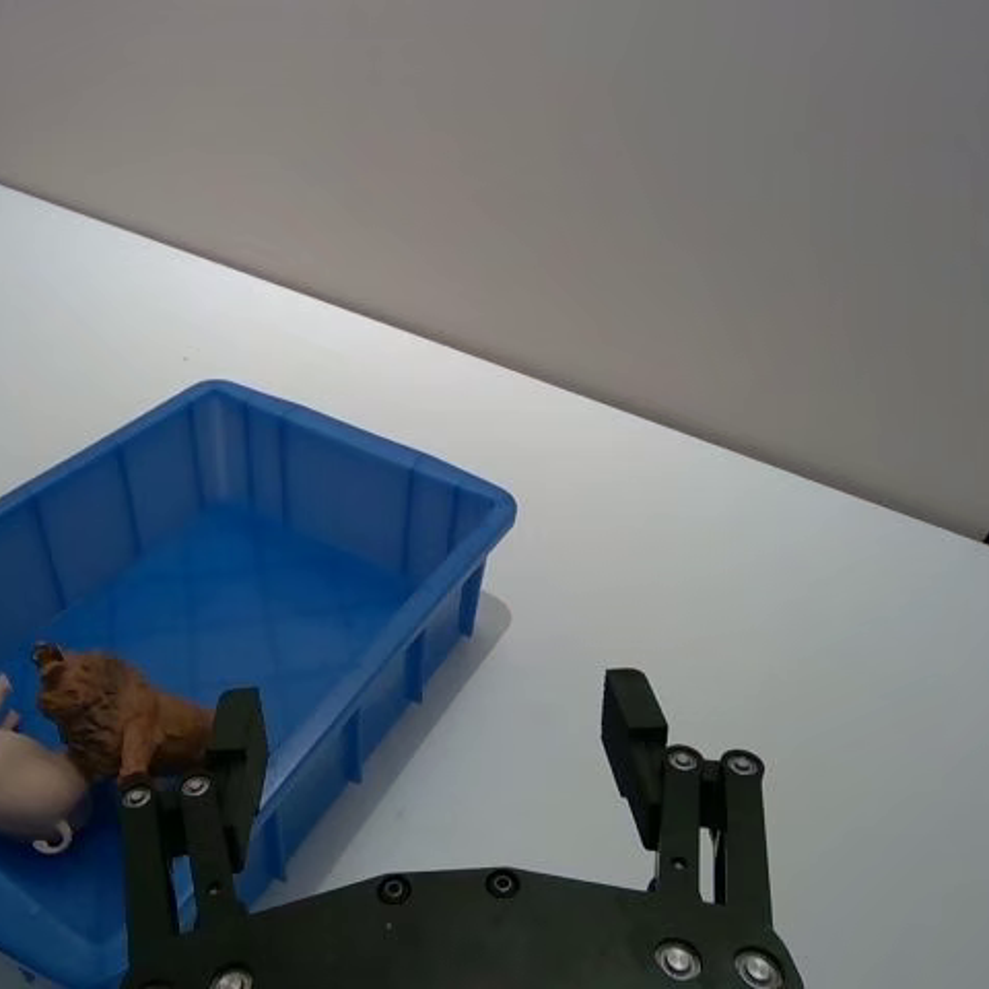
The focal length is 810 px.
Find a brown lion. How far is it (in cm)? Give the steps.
Location: (122, 730)
Edge pixels: (81, 769), (137, 673)
Apparent span = √((137 - 81)² + (769 - 673)²) = 111 px
Actual span ≈ 3.8 cm
Depth = focal length × actual span / apparent span = 810 × 3.8 / 111 = 27.7 cm
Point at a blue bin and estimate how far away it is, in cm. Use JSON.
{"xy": [242, 540], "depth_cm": 42.4}
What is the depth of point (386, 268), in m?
0.63
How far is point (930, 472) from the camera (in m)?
0.48
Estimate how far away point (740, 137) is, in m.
0.45
